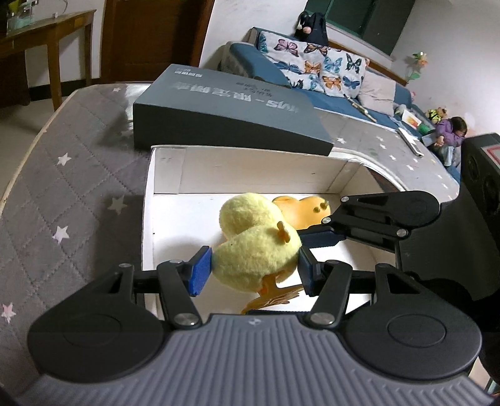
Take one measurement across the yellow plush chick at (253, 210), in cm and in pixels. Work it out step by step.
True size ≈ 4.4 cm
Edge pixels: (219, 221), (274, 204)
Size in pixels = sqrt((274 - 219)^2 + (221 - 204)^2) = 58 px
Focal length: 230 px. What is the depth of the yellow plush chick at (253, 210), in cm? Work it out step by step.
Distance = focal length * true size / size in pixels = 230 * 4.4 / 58 = 17.4 cm
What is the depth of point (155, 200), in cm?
24.0
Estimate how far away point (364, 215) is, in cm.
16.5
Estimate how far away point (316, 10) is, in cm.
205.2
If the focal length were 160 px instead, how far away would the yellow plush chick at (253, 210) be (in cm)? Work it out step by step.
Distance = focal length * true size / size in pixels = 160 * 4.4 / 58 = 12.1 cm
